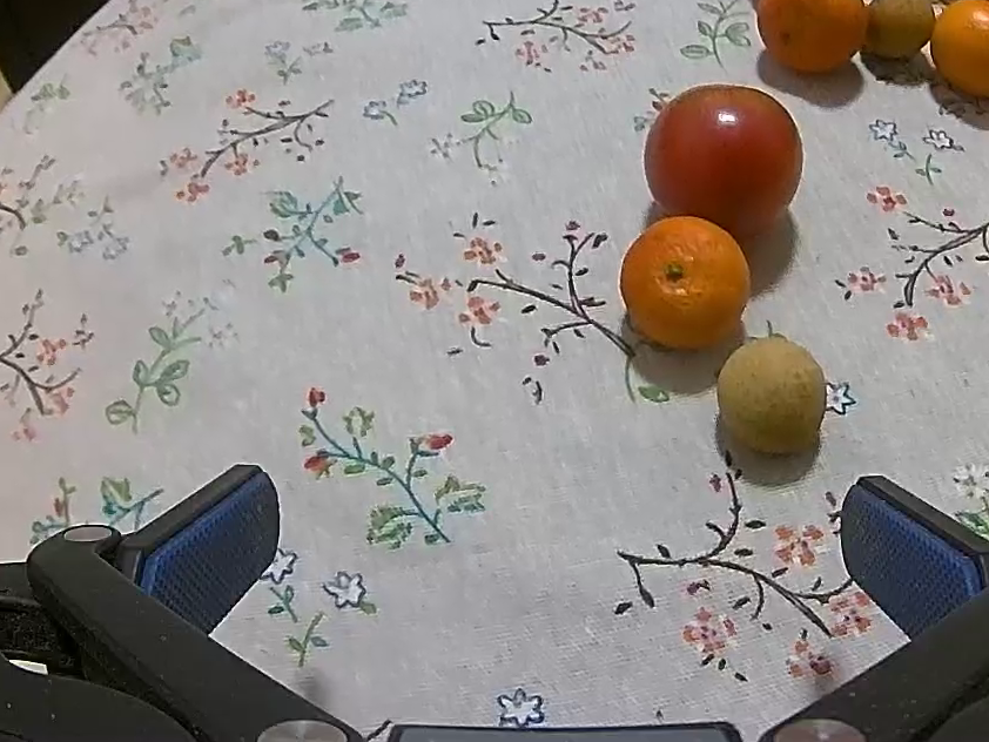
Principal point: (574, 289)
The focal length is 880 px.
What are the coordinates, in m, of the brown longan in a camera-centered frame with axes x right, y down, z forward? (0.045, 0.026, 0.188)
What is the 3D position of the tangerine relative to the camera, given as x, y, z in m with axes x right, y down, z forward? (0.027, 0.001, 0.202)
